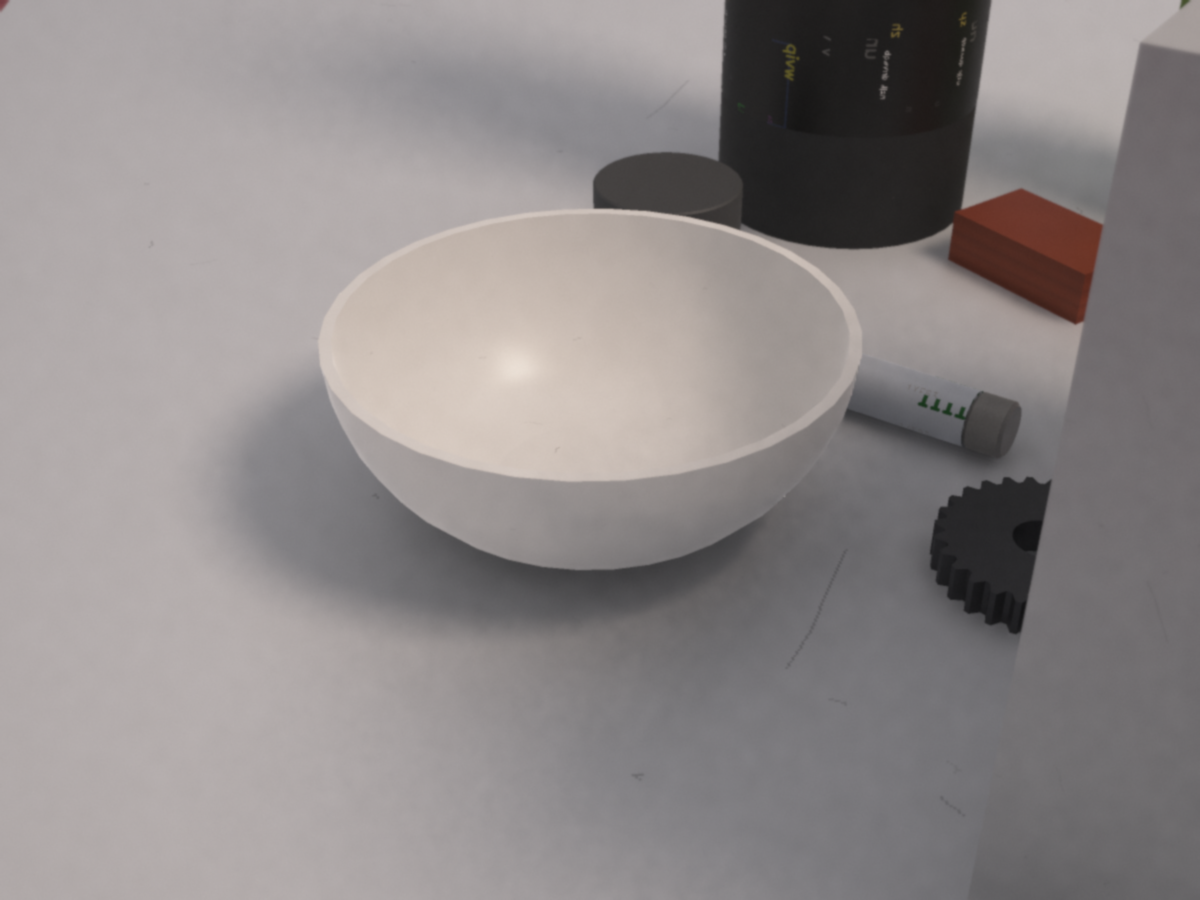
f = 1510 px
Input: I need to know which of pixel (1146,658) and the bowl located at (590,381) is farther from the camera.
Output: The bowl located at (590,381).
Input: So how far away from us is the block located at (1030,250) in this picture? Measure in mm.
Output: About 471 millimeters.
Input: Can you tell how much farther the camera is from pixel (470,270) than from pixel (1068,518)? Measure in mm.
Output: About 197 millimeters.
